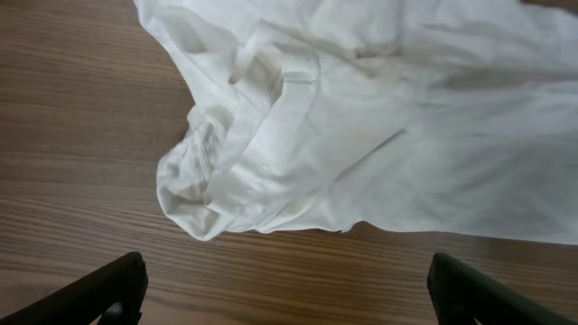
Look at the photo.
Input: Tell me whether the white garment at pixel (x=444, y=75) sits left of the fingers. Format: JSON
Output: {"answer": false}
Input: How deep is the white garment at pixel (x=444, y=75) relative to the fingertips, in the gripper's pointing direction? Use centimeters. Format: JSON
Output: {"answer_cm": 16}
